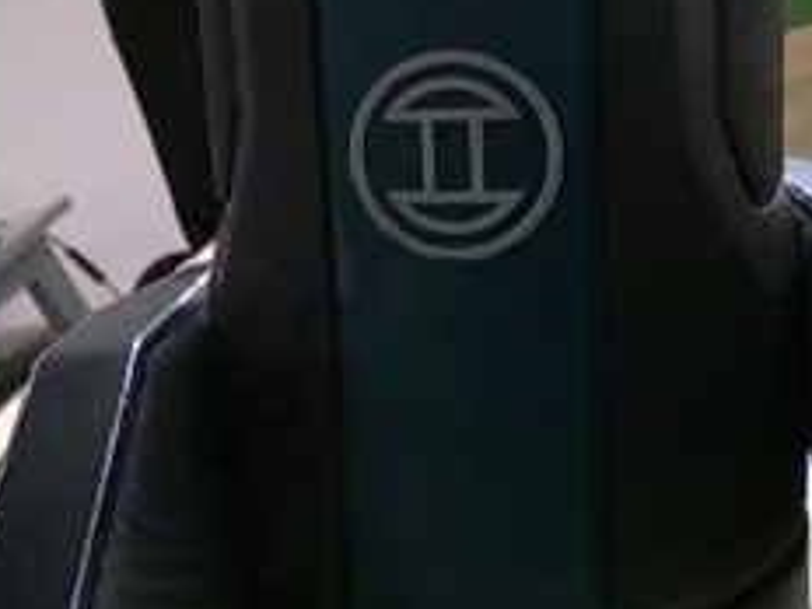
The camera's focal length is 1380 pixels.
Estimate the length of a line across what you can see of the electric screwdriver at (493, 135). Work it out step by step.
Real size ≈ 3.1 cm
Edge pixels: (216, 142), (779, 128)
Size in pixels = √((779 − 216)² + (142 − 128)²) = 563 px
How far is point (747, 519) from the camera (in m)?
0.079
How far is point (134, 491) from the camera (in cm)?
6.9
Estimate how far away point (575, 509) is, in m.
0.077
